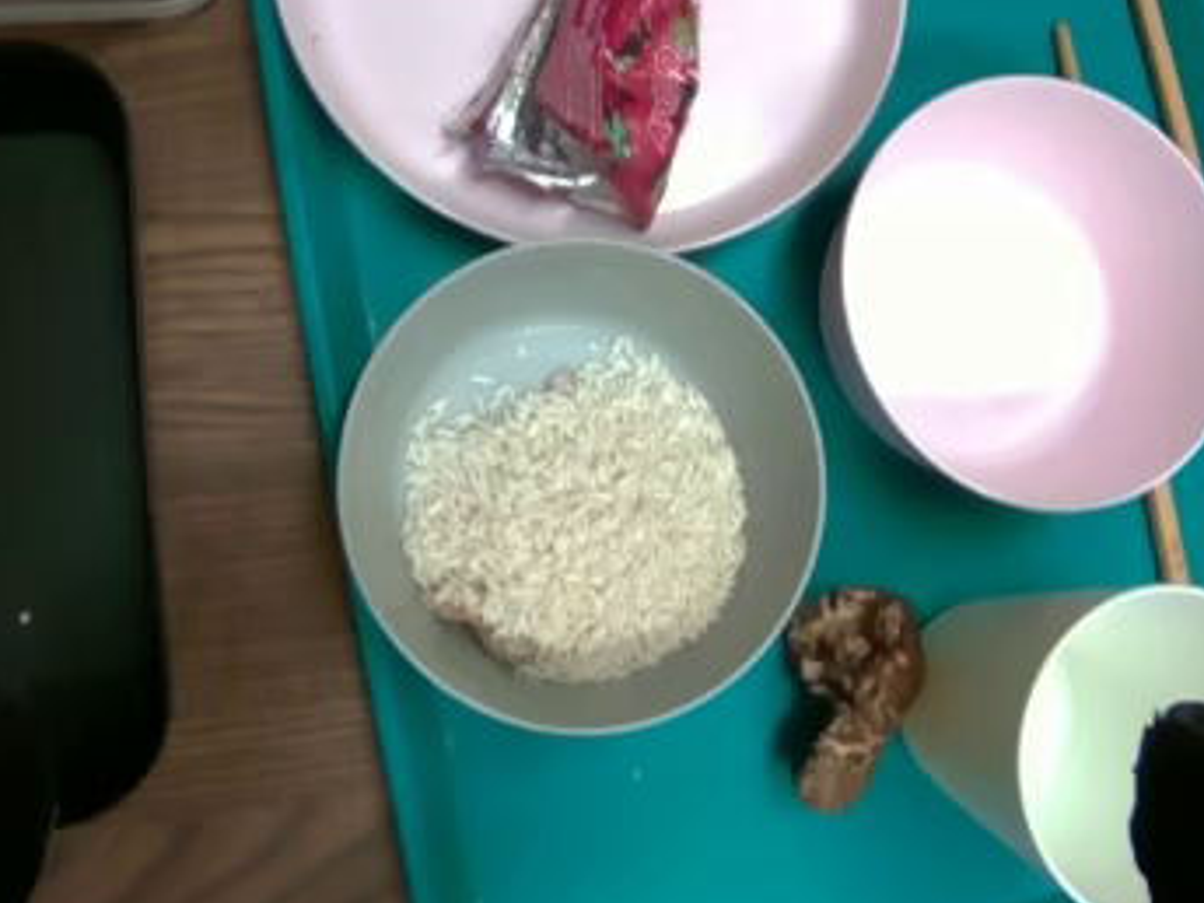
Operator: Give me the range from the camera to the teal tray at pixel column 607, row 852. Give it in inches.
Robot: It's 12.2 inches away.
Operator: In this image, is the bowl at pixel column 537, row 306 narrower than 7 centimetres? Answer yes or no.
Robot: no
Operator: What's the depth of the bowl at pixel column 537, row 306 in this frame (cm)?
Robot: It's about 31.2 centimetres away.
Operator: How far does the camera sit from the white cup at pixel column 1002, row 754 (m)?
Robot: 0.255 metres.
